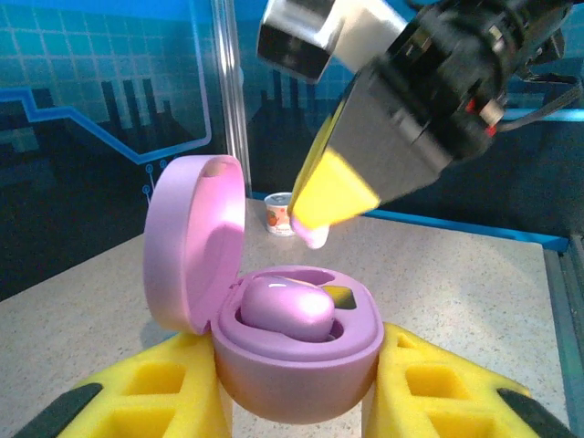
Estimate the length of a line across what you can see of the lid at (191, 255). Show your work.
True size ≈ 3.6 cm
Endpoints: (186, 330), (200, 156)
Size in the image = √((200 − 186)² + (330 − 156)²) = 175 px
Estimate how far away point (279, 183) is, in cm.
92.8
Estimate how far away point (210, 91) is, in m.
0.838
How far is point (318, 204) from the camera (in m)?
0.168
